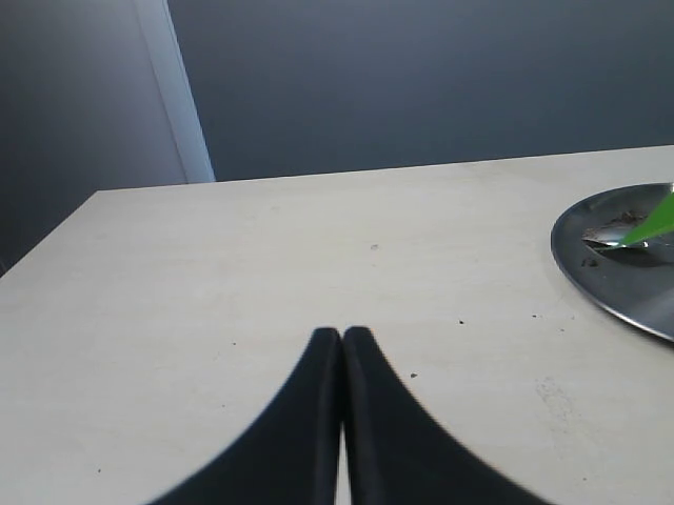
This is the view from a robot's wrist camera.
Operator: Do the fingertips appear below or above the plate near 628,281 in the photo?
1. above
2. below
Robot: 2
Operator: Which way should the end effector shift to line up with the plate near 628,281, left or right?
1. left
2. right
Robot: 2
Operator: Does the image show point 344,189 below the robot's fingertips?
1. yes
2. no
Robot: 2
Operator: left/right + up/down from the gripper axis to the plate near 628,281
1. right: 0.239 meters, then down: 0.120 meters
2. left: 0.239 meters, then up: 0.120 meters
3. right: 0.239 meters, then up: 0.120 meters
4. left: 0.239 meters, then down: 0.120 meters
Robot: 1
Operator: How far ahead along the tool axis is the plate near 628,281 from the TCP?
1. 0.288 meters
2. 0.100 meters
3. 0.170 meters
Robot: 1
